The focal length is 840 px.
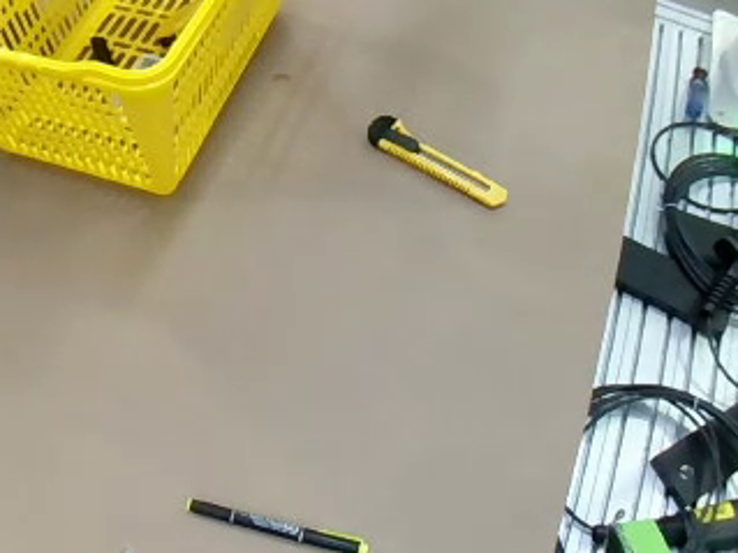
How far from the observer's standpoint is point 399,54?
83.7 cm

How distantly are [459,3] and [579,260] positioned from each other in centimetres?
34.1

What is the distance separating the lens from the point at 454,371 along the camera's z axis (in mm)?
659

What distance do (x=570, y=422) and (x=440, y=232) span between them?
0.653 feet

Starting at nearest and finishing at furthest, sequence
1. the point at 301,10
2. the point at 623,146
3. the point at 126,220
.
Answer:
the point at 126,220 < the point at 623,146 < the point at 301,10

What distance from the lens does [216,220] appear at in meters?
0.72

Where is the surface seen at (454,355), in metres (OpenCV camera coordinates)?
(0.069, 0.063, 0.667)

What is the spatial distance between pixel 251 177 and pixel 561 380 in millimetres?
324

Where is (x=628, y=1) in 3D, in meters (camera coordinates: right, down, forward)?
(0.305, -0.322, 0.916)

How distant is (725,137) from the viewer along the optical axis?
1011 millimetres

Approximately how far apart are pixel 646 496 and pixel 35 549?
1.809ft

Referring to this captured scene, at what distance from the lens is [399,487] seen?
1.991 feet

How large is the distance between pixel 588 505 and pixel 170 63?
1.764ft

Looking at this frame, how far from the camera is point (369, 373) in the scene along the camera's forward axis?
652 millimetres

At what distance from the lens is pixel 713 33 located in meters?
1.09

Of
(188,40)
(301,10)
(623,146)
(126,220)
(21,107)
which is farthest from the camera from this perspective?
(301,10)

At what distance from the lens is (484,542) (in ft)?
1.93

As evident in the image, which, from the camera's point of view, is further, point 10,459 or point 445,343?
point 445,343

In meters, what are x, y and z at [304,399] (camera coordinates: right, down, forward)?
(-0.049, 0.094, 0.638)

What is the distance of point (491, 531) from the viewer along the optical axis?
1.946 feet

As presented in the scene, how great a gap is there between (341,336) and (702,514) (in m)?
0.39

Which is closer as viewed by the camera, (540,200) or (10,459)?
(10,459)

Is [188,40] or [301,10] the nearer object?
[188,40]
